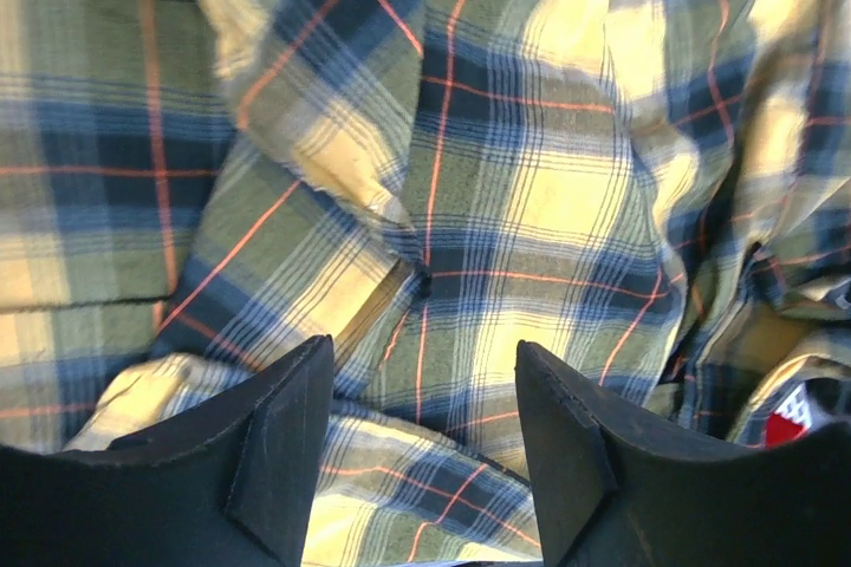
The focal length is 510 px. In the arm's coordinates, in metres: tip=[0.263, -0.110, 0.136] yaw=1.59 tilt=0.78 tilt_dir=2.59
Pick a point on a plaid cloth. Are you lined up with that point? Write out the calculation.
Plaid cloth: at (433, 180)
Going straight down, the gripper lands at: (312, 272)
Gap right in the picture: about 0.062 m
Gap up in the picture: about 0.044 m
Picture right, in the arm's axes = (cos(yaw), sin(yaw)) = (cos(1.59), sin(1.59)) = (-0.019, 1.000)
Picture up, in the arm's axes = (-sin(yaw), cos(yaw)) = (-1.000, -0.019)
Move = gap right * picture right + gap up * picture up = 0.062 * (-0.019, 1.000) + 0.044 * (-1.000, -0.019) = (-0.045, 0.061) m
New position = tip + move = (0.263, -0.110) + (-0.045, 0.061) = (0.218, -0.049) m
Distance to move = sqrt((-0.045)^2 + 0.061^2) = 0.076 m
Lined up (within 0.02 m)? 0.076 >= 0.02, so no
